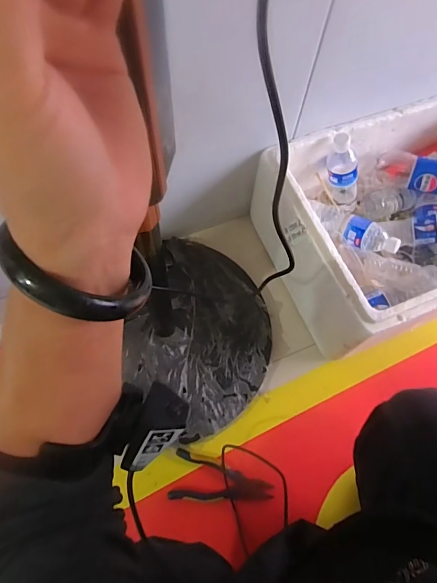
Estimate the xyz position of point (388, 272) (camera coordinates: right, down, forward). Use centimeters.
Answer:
(37.7, -4.3, 85.7)

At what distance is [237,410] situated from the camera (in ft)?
2.479

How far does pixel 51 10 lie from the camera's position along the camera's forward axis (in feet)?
0.434

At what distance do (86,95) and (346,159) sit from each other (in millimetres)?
781

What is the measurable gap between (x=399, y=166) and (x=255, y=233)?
1.293 ft

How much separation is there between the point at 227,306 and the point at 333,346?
23.0 cm

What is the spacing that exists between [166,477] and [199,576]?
39.4cm

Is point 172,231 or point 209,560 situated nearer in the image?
point 209,560

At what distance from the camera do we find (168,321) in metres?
0.751

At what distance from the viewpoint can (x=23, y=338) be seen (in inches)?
6.83

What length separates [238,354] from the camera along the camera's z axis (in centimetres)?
78.9

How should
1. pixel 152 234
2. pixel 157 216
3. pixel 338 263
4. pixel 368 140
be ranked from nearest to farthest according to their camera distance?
pixel 157 216, pixel 152 234, pixel 338 263, pixel 368 140

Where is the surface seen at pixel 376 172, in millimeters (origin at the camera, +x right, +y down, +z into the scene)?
(383, -289, 933)

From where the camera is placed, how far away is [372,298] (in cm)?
78.3

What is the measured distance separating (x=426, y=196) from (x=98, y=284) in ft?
3.102

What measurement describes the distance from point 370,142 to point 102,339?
853mm

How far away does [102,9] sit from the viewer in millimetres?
145

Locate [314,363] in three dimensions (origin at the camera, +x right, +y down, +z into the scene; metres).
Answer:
(0.209, 0.155, 0.836)

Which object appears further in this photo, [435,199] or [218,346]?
[435,199]

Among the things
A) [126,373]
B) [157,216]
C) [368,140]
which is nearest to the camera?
[157,216]

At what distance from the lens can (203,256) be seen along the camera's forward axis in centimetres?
89.9

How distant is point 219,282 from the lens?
0.855 metres

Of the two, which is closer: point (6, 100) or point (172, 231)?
point (6, 100)
